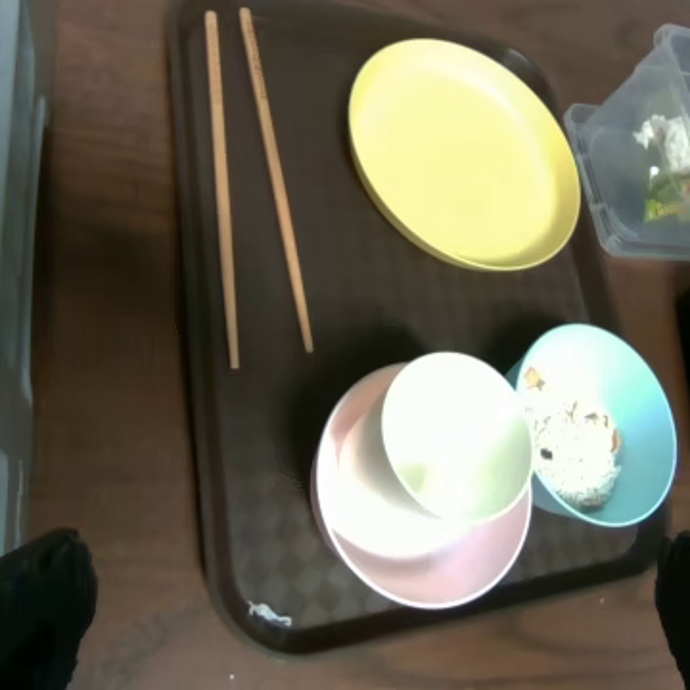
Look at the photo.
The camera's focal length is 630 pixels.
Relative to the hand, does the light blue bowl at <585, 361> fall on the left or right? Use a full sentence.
The side of the gripper that the light blue bowl at <585, 361> is on is the right.

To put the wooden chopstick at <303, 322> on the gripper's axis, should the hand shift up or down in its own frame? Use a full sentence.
To aim directly at the wooden chopstick at <303, 322>, the end effector must shift, in its own frame, down.

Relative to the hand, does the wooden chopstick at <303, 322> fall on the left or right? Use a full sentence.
The side of the gripper that the wooden chopstick at <303, 322> is on is the left.

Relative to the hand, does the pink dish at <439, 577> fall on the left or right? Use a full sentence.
The side of the gripper that the pink dish at <439, 577> is on is the right.

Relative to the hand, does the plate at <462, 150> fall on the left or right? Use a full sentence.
The side of the gripper that the plate at <462, 150> is on is the right.

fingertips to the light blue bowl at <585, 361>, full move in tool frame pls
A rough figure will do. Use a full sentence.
Using the gripper's own axes, the move from the fingertips to the light blue bowl at <585, 361> is 6 inches to the right, 5 inches down and 12 inches forward.

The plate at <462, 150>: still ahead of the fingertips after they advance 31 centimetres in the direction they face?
Yes.

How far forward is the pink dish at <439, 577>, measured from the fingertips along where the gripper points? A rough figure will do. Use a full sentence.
To be level with the pink dish at <439, 577>, the gripper must still advance 6 inches.

